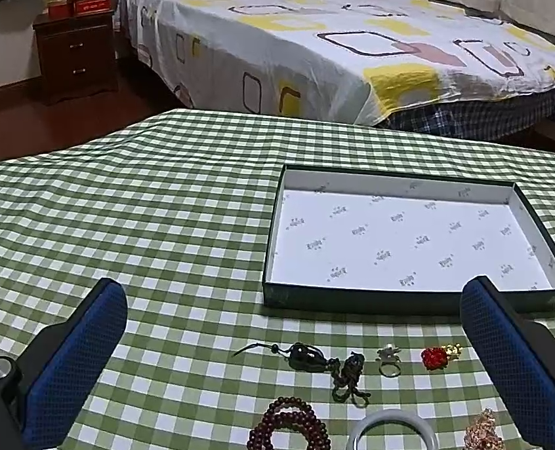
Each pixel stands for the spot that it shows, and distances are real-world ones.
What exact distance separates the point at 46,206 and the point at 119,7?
218.4 cm

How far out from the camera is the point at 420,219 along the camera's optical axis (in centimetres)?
49.5

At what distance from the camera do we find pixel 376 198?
528mm

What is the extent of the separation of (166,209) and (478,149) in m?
0.569

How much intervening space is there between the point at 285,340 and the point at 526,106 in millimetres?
1251

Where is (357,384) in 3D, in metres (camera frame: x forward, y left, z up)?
(0.319, -0.065, -0.136)

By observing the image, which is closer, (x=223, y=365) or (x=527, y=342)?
(x=527, y=342)

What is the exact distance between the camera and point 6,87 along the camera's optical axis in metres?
2.040

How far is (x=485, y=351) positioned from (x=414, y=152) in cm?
62.3

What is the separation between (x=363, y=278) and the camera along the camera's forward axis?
0.414 meters

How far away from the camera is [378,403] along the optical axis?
30.4cm

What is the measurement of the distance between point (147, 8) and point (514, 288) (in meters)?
1.984

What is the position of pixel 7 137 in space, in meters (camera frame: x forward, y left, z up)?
(1.650, 1.346, 0.381)

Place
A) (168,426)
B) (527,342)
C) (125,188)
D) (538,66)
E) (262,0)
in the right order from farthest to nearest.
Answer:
1. (262,0)
2. (538,66)
3. (125,188)
4. (168,426)
5. (527,342)

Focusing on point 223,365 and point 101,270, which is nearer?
point 223,365

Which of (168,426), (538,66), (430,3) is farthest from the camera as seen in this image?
(430,3)

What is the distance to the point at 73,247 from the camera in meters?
0.431

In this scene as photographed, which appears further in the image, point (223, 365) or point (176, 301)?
point (176, 301)

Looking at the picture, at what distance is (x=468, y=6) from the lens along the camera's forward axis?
1695 mm

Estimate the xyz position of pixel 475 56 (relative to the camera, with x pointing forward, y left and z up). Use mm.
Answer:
(1056, -609, 503)

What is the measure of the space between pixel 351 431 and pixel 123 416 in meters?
0.177

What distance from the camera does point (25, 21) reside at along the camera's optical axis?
187.4 cm

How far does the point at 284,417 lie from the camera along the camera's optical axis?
0.294m
